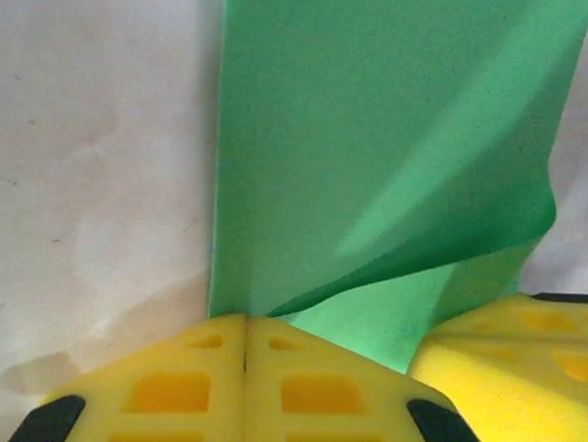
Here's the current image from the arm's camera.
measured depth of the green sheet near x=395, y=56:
8.8 cm
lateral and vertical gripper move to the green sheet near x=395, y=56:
2.5 cm to the right; 4.8 cm up
